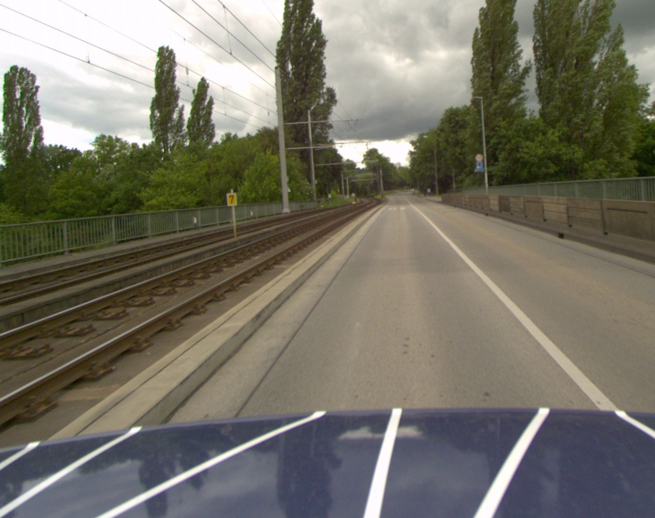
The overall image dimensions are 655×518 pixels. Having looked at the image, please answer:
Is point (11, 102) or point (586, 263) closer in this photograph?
point (586, 263)

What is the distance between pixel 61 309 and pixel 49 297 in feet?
4.95

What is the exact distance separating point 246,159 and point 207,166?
699 cm

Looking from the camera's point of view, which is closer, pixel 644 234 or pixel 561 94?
pixel 644 234

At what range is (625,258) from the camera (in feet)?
24.8

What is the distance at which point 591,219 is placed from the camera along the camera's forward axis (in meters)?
9.68

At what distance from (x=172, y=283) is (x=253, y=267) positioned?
2190 mm

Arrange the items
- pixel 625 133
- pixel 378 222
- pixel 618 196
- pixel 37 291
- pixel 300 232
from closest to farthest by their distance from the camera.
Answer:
pixel 37 291, pixel 618 196, pixel 300 232, pixel 378 222, pixel 625 133

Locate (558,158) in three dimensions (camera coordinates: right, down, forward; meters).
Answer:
(23.95, -10.18, 40.67)

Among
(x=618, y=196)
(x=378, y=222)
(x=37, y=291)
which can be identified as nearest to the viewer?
(x=37, y=291)

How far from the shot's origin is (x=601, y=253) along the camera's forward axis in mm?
8550

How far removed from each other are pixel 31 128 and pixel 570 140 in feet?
253

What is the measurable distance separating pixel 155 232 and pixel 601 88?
4233 centimetres

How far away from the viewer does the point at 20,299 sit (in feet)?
31.4

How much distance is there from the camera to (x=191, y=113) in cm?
7333

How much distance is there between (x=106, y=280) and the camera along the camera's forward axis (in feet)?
32.6

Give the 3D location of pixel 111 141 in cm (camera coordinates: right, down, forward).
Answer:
(-3769, -2153, 8308)

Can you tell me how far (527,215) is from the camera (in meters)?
15.0

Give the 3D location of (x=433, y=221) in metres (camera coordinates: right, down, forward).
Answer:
(4.88, -1.67, 19.13)

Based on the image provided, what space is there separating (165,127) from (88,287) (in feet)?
190

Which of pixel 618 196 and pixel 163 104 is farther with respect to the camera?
pixel 163 104

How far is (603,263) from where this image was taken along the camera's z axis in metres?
7.63

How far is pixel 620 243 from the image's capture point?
28.0 ft
